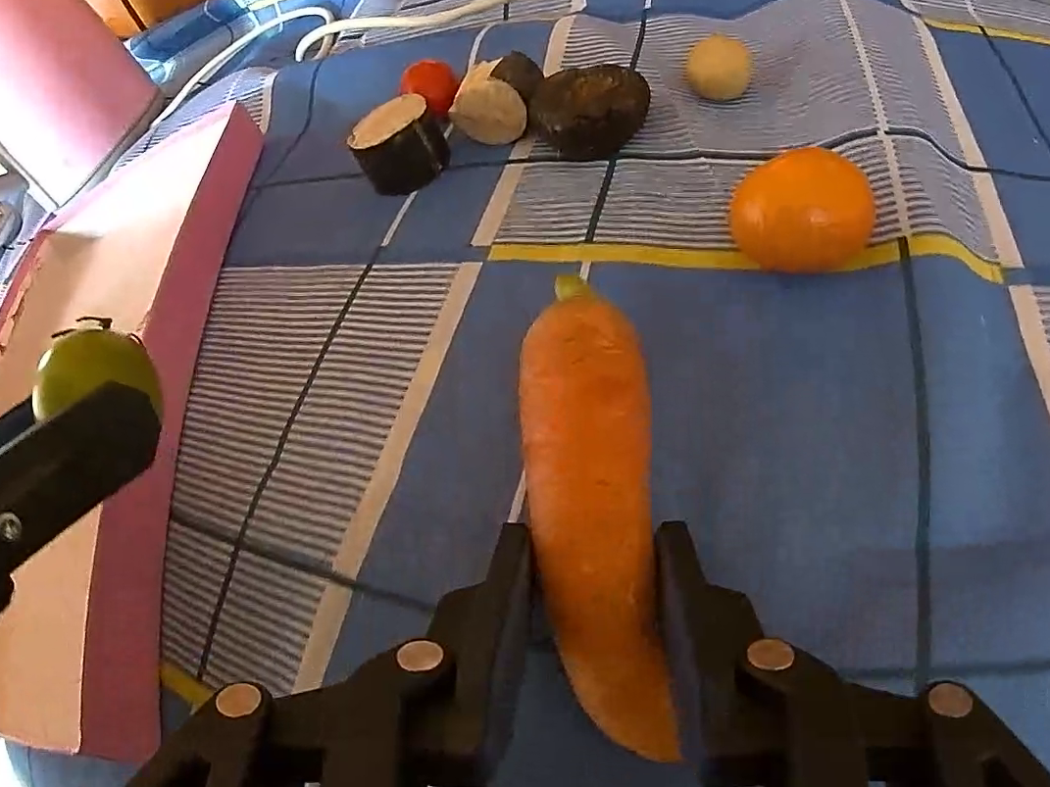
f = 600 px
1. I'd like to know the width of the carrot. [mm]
Around 23 mm across.
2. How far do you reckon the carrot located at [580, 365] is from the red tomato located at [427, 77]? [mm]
Estimated: 175 mm.
